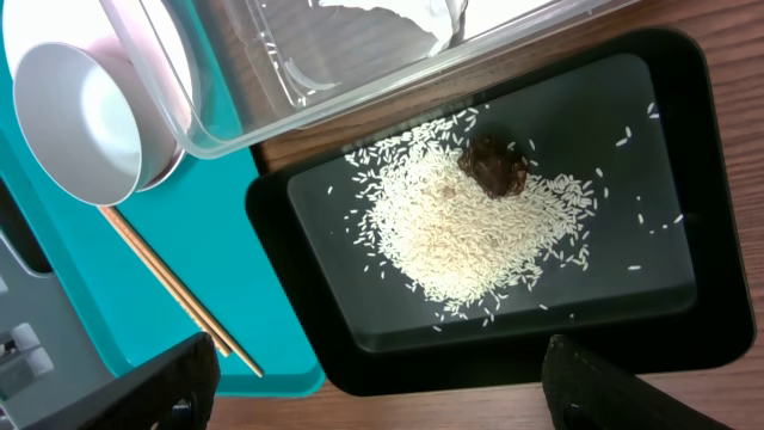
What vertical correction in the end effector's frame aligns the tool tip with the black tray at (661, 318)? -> 94 millimeters down
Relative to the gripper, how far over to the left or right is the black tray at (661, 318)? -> 183 millimeters right
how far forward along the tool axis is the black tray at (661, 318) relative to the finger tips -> 128 millimeters
